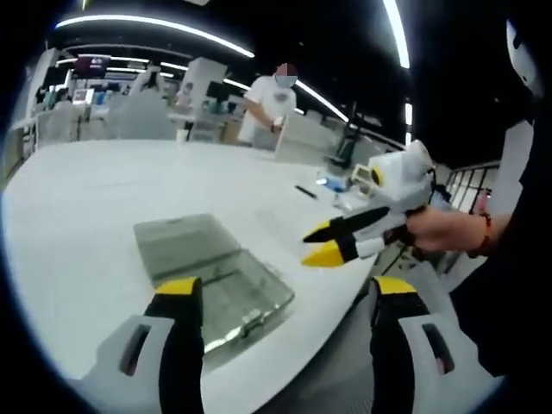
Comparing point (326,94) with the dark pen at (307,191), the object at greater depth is point (326,94).
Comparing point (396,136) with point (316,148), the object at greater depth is point (396,136).
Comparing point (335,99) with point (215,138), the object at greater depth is point (335,99).
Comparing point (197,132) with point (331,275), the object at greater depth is point (197,132).
